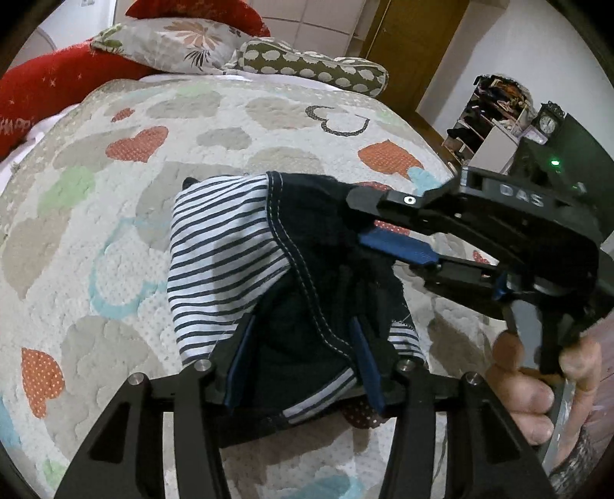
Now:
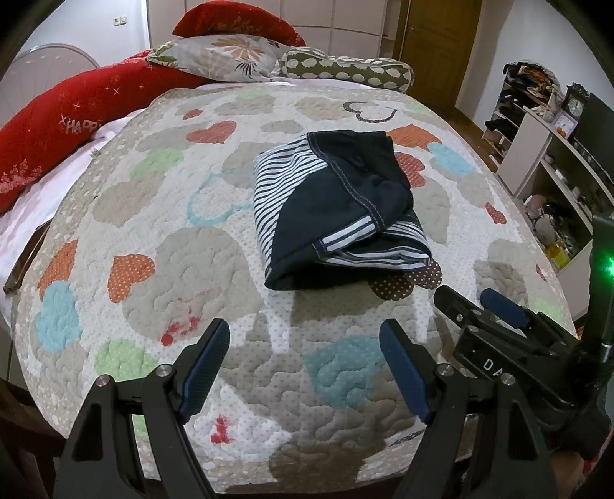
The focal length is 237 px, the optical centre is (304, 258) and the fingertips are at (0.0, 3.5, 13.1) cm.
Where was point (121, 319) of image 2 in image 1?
[49, 441]
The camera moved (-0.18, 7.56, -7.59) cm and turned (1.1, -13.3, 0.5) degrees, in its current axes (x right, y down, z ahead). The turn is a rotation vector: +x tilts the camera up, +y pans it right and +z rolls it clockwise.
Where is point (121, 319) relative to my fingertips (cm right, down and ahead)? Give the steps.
Same point in image 1: (49, 441)
Lens distortion: too large to triangulate
Depth ≈ 15.5 cm
Right of the camera ≈ -16.0 cm
Down from the camera ≈ 5.3 cm
From the fingertips = (right, down, depth) - fingertips = (-16.0, 5.3, 15.5) - (0.0, 3.5, 13.1) = (-16.0, 1.8, 2.4) cm
Would the fingertips close on that exact spot? no
